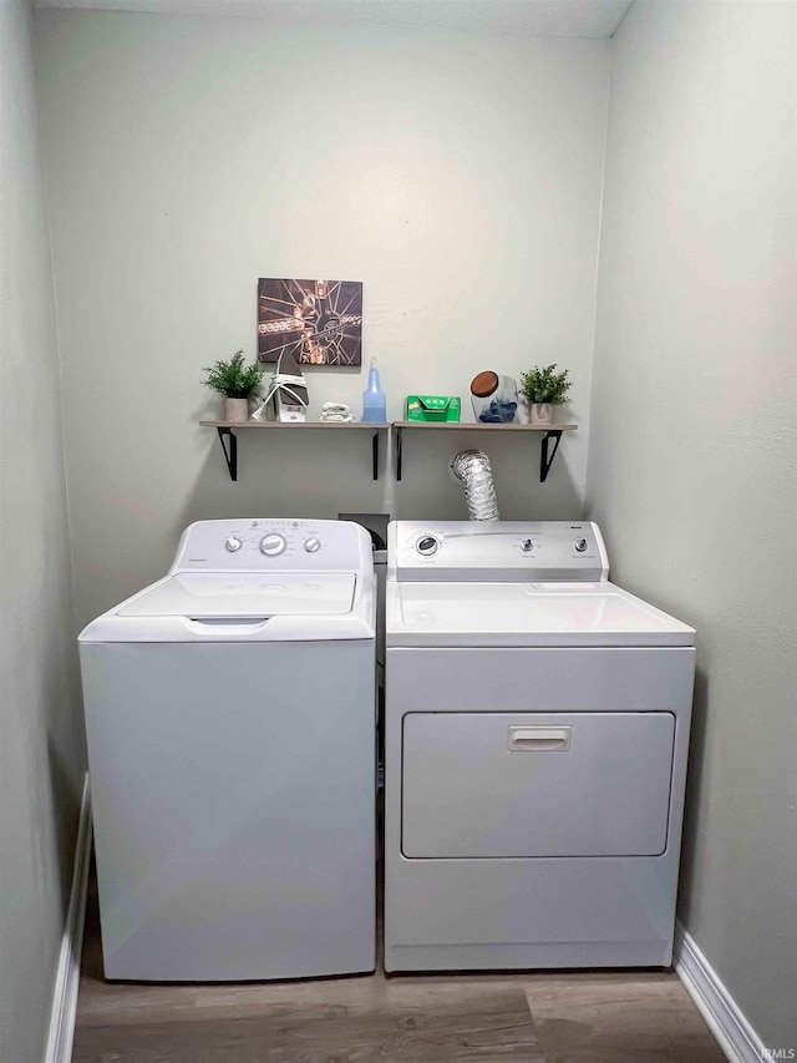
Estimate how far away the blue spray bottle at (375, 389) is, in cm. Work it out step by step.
Opposite edges: (374, 360), (374, 424)
Actual size ~ 19.9 cm
Size in pixels = 424 - 360 = 64 px
Focal length ~ 540 px
Depth = focal length * actual size / size in pixels = 540 * 19.9 / 64 = 167.9 cm
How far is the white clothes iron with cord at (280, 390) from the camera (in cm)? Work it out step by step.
Opposite edges: (288, 348), (254, 421)
Actual size ~ 25.0 cm
Size in pixels = sqrt((288 - 254)**2 + (421 - 348)**2) = 81 px
Depth = focal length * actual size / size in pixels = 540 * 25.0 / 81 = 166.7 cm
